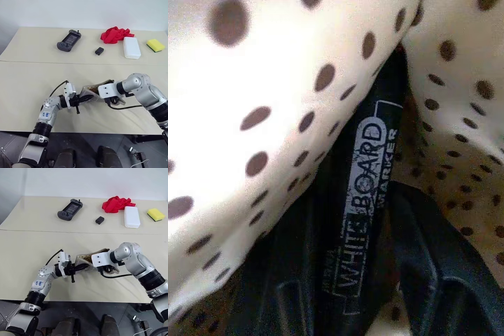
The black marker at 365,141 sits 0.08 meters from the camera.
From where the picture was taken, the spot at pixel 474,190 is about 0.10 meters away.
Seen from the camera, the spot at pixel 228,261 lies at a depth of 0.07 meters.
